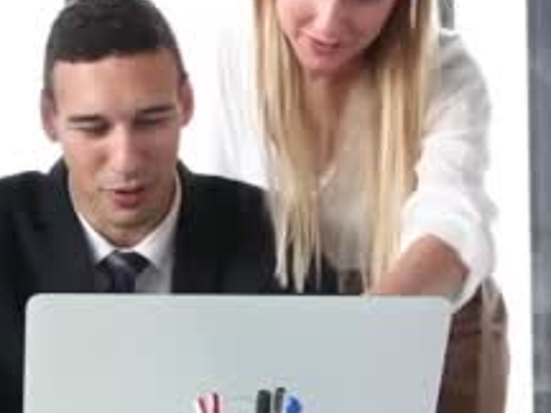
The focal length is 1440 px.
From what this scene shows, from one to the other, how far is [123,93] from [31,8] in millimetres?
985

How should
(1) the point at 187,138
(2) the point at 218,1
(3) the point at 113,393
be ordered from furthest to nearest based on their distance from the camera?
(2) the point at 218,1, (1) the point at 187,138, (3) the point at 113,393

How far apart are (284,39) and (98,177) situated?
1.27ft

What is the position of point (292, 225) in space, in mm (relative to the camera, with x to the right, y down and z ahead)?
(21, 25, 1887)

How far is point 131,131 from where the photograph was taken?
1.76m

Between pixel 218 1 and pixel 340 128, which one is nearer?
pixel 340 128

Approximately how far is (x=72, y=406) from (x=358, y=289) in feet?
3.33

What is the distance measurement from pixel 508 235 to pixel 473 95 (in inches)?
34.7

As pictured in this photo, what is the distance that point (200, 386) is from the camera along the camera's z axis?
99 cm

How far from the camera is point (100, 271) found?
1707 millimetres

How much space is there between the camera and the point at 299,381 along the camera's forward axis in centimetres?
101

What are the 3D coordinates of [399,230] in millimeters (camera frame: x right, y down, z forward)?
(162, 32, 1937)

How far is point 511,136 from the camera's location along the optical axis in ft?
9.49

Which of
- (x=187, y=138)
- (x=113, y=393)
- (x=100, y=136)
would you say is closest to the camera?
(x=113, y=393)

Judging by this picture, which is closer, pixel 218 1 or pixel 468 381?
pixel 468 381

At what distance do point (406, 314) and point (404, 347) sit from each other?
0.08 ft

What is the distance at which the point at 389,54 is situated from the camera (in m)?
2.00

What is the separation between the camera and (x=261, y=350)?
997 millimetres

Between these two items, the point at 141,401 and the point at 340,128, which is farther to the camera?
the point at 340,128

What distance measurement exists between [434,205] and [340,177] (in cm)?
18

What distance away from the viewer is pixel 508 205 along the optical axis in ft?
9.41

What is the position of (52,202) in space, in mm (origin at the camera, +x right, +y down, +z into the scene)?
(-268, -5, 1719)

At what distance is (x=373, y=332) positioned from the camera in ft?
3.34
